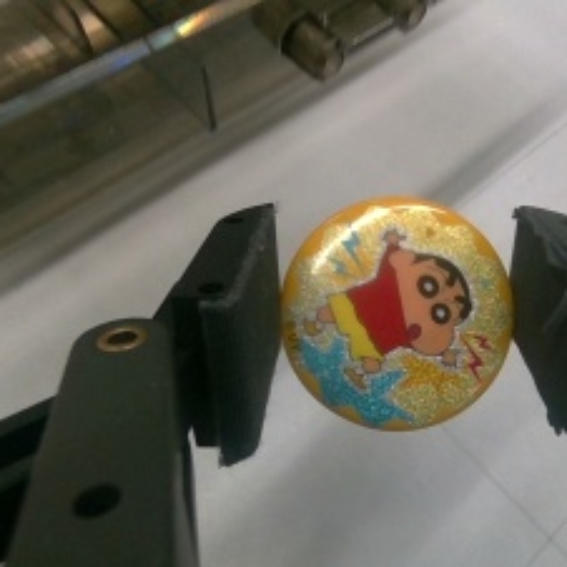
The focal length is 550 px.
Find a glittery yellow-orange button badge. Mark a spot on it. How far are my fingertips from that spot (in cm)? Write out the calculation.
Where the fingertips would meet: pixel (383, 277), depth ≈ 10.8 cm
Glittery yellow-orange button badge: pixel (397, 307), depth ≈ 9.2 cm
Forward = object depth - fingertip depth = 9.2 - 10.8 = -1.6 cm
Right of the fingertips ≈ 0.2 cm
Down from the fingertips ≈ 0.6 cm
Total distance = √(forward² + right² + down²) = √((-1.6)² + 0.2² + 0.6²) = 1.7 cm
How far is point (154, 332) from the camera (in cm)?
7.6
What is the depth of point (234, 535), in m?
0.144
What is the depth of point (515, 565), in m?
0.147
